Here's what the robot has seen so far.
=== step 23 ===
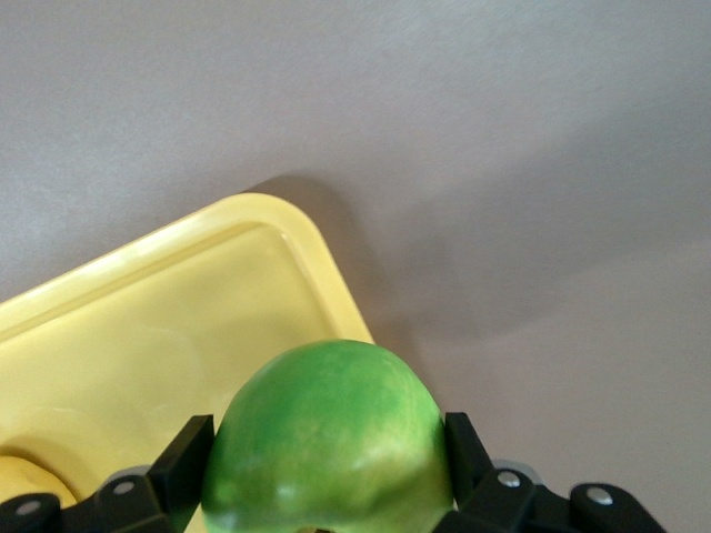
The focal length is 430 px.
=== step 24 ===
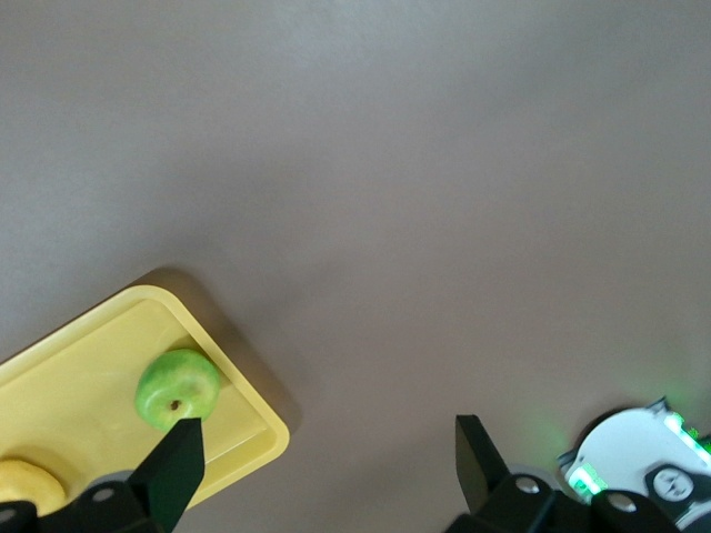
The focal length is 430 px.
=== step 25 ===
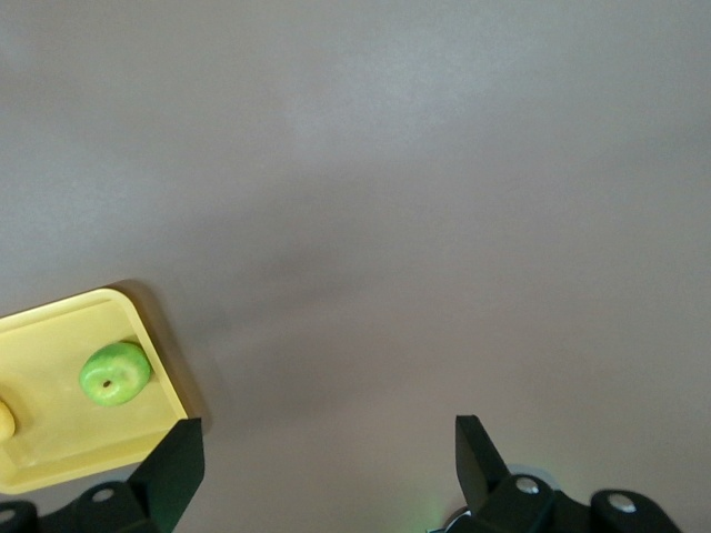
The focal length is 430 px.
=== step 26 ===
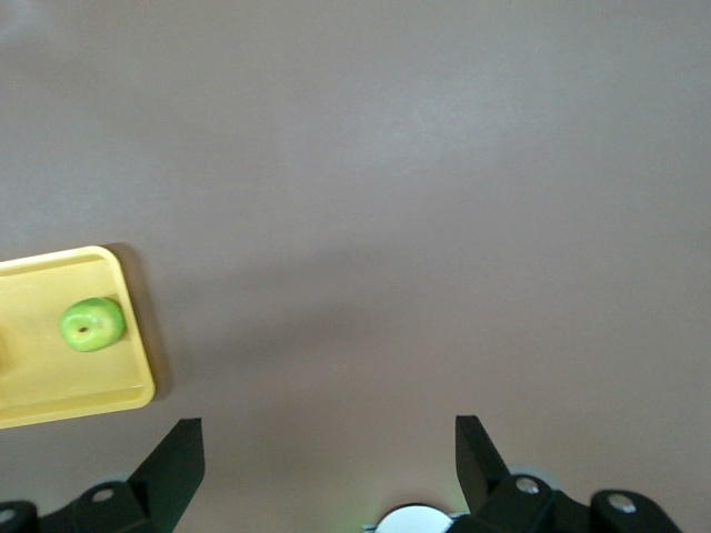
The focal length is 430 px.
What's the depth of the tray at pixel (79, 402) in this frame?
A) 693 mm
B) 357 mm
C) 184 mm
A
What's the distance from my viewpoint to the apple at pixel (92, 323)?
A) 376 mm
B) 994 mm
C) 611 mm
C
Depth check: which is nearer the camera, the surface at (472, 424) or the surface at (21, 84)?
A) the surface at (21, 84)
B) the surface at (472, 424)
B
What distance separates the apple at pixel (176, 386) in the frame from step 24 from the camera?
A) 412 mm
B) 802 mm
A
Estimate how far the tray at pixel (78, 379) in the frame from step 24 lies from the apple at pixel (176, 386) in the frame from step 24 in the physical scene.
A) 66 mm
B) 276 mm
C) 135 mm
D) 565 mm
C
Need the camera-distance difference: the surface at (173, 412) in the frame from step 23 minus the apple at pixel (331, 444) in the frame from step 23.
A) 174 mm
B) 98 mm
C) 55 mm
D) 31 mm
A
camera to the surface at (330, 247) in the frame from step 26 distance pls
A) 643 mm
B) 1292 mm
A
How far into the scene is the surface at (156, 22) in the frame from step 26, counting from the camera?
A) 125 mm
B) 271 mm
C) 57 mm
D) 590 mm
D
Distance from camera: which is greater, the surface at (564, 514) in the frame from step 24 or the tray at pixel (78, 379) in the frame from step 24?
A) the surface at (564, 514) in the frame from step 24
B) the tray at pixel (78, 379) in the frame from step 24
B
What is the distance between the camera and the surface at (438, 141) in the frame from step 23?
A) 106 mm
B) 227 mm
B
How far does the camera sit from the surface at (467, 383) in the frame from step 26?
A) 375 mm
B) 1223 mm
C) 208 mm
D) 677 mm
D
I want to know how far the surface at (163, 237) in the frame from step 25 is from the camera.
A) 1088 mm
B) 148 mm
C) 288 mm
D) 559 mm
D
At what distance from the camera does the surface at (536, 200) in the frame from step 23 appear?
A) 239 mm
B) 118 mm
A
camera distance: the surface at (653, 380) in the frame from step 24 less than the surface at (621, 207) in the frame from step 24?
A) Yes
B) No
B
